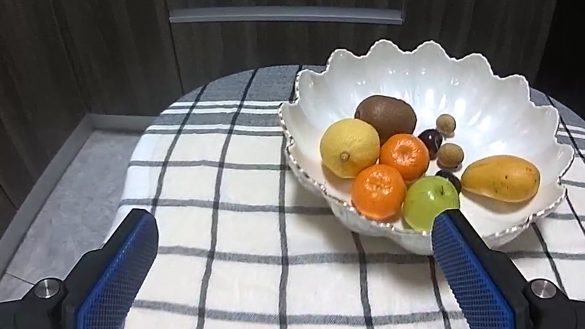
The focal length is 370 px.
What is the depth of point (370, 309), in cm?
24.4
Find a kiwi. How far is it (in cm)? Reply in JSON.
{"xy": [385, 112], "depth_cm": 34.9}
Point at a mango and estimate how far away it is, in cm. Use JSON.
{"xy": [501, 179], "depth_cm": 28.1}
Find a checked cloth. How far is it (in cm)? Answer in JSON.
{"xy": [300, 304], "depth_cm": 25.0}
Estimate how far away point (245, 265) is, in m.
0.279
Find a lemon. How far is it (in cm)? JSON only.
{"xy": [349, 148], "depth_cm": 30.4}
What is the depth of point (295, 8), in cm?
86.6
